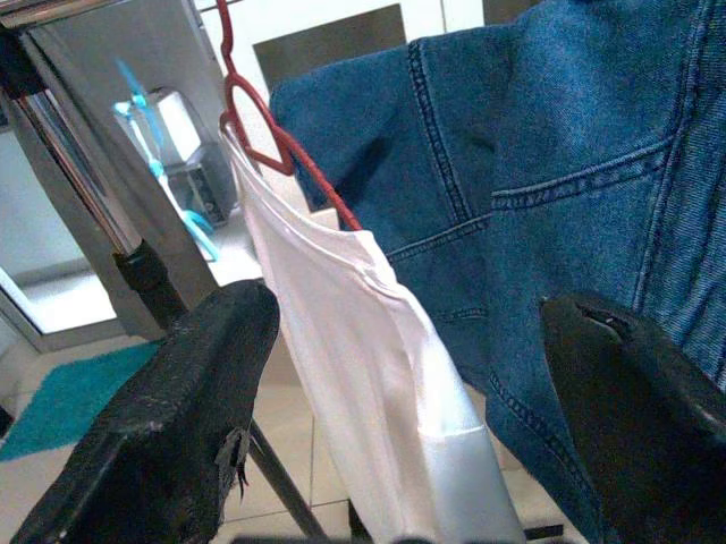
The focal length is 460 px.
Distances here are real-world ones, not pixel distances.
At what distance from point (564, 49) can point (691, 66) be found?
0.174ft

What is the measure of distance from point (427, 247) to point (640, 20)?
0.586ft

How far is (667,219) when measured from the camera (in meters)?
0.157

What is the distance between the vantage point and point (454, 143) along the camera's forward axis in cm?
27.3

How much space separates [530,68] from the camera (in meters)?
0.197

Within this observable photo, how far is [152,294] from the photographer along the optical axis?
385mm

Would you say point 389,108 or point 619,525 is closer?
point 619,525

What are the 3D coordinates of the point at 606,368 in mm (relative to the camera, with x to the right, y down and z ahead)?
(40, 16, 77)

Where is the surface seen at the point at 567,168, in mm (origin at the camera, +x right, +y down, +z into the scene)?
(81, -42, 186)

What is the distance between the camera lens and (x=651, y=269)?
16.2 cm

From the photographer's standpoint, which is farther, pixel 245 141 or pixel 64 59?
pixel 64 59

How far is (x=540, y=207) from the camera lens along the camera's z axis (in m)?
0.202

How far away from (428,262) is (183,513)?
0.269 metres

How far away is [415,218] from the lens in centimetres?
31.5

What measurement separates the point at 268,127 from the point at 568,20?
0.600 ft

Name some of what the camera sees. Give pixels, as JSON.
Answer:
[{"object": "white garment", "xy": [363, 350]}]

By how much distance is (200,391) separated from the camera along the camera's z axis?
64 millimetres

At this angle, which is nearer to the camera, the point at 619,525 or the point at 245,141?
the point at 619,525
